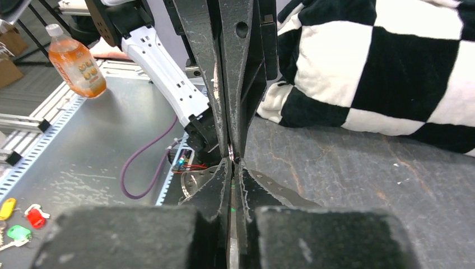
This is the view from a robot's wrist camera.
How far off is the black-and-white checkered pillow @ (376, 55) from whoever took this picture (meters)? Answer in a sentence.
In this image, the depth of the black-and-white checkered pillow @ (376, 55) is roughly 0.448 m.
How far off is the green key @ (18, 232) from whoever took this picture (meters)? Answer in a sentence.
In this image, the depth of the green key @ (18, 232) is roughly 0.471 m.
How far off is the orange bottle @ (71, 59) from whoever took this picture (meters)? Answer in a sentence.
In this image, the depth of the orange bottle @ (71, 59) is roughly 0.617 m.
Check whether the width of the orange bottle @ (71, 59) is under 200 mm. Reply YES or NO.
YES
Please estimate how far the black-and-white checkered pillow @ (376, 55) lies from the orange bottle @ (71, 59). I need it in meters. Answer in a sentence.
From the black-and-white checkered pillow @ (376, 55) to the orange bottle @ (71, 59) it is 0.706 m.
